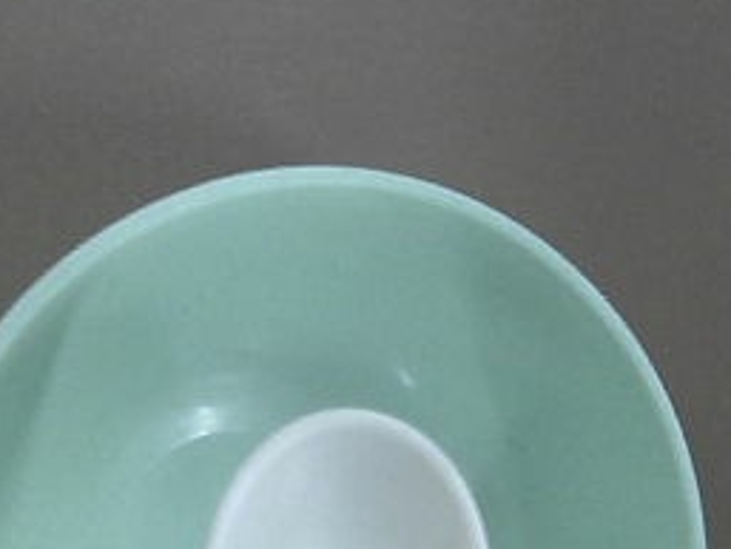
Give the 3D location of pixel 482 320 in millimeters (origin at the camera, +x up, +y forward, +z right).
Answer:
(-8, 229, 20)

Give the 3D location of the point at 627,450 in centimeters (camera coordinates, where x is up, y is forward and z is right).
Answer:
(-3.0, 22.7, 4.4)

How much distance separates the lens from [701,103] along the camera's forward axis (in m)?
0.306

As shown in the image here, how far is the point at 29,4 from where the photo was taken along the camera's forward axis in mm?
249

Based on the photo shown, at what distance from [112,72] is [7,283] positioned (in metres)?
0.045

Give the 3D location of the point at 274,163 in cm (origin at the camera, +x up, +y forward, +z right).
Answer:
(2.2, 26.4, -1.8)

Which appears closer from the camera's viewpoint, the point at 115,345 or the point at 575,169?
the point at 115,345

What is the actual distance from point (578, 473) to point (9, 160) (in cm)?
11.7

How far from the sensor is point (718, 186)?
0.305 meters

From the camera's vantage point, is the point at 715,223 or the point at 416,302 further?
the point at 715,223

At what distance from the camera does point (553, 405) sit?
0.758 feet

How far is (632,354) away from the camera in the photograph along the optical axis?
22.2cm

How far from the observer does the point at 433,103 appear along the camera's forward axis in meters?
0.279

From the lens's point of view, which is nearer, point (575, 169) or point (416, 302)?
point (416, 302)

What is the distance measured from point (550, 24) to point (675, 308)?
0.219 feet

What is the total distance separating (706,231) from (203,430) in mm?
128

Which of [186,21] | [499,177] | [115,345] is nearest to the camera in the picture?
[115,345]

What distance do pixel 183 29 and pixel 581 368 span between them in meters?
0.101

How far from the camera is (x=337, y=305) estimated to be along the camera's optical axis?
230mm

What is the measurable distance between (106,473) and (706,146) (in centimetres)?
15.6

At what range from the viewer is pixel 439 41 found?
282mm

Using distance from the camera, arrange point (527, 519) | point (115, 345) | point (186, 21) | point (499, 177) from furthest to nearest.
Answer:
point (499, 177) > point (186, 21) > point (527, 519) > point (115, 345)

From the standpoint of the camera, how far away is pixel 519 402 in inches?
9.21
